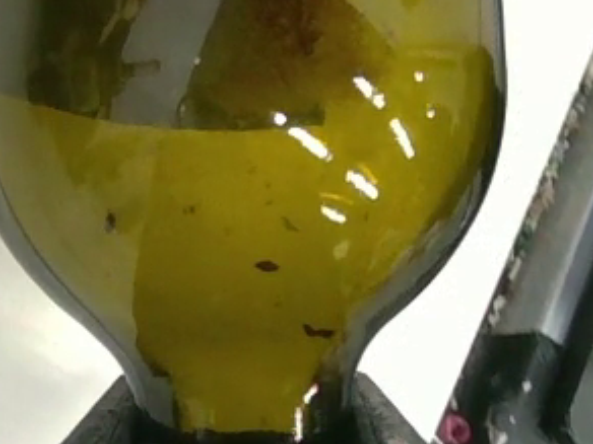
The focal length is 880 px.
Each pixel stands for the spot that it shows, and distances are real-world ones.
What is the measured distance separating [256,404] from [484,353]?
0.161 m

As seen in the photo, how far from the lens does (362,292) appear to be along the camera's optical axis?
10.4 cm

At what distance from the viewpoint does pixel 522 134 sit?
0.262 meters

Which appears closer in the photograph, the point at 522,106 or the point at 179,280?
the point at 179,280

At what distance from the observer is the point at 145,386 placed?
0.354 ft

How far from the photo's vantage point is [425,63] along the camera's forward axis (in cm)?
10.1

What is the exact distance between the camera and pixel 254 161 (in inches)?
3.69

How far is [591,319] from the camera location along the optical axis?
0.258m

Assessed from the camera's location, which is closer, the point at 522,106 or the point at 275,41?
the point at 275,41

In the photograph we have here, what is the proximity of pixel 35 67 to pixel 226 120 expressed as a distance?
22 mm

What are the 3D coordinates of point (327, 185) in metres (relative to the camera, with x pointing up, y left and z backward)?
(0.004, -0.003, -0.096)

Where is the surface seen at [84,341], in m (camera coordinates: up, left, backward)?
(-0.026, 0.046, -0.187)

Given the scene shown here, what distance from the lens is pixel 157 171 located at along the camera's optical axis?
0.307 feet

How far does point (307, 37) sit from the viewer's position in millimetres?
94

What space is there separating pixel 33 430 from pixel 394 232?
0.361 ft

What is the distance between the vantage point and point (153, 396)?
10.8cm

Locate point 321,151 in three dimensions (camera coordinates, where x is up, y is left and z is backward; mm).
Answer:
(8, -3, -95)

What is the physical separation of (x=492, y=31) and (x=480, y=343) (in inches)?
6.06

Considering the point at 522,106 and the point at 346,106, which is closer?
the point at 346,106

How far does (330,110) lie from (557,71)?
19.5cm

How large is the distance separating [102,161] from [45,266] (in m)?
0.018
